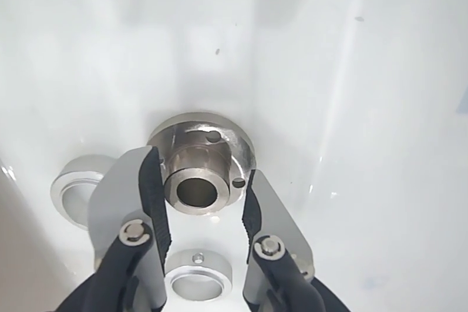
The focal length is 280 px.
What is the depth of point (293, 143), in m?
0.136
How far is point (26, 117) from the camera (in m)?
0.134
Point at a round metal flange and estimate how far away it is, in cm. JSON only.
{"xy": [73, 186], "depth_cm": 15.4}
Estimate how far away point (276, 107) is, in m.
0.124
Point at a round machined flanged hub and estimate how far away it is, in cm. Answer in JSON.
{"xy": [206, 154], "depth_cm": 12.3}
